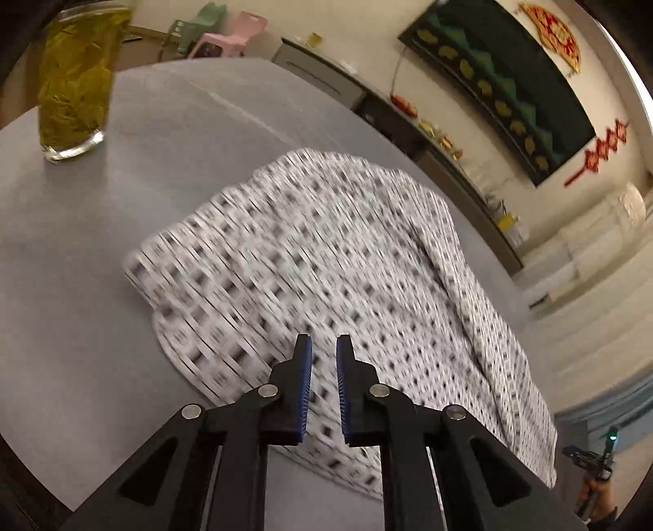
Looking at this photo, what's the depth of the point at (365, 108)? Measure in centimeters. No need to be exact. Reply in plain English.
The point at (365, 108) has a depth from the camera of 135 cm.

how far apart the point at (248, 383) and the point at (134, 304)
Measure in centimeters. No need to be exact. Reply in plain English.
The distance from the point at (248, 383) to the point at (134, 304) is 7 cm.

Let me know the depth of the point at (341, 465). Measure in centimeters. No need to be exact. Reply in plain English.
The camera sees the point at (341, 465) at a depth of 11 cm.

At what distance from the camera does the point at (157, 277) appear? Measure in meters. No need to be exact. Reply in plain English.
The range from the camera to the point at (157, 277) is 0.10 m.

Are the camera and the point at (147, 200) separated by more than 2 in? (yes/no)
Yes

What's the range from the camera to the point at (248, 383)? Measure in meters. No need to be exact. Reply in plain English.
In this image, the depth of the point at (248, 383) is roughly 0.11 m.

